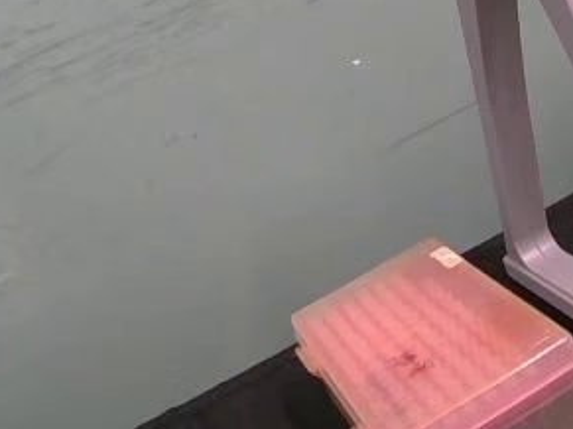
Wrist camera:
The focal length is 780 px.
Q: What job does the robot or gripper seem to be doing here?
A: It isn't clear from this one photo, but it may be handling or moving lab-style containers.
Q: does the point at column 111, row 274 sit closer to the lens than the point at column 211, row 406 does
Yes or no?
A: no
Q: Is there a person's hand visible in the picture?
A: No, there is no hand in view.
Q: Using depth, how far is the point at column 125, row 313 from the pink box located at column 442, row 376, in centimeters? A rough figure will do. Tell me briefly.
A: Around 49 cm.
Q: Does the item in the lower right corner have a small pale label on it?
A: Yes, there is a small pale label near its top corner.
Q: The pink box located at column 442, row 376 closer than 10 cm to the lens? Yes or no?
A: no
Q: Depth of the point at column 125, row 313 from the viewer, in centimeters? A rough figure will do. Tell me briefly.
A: It's 73 cm away.
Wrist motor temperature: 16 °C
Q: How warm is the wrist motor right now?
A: 16 °C
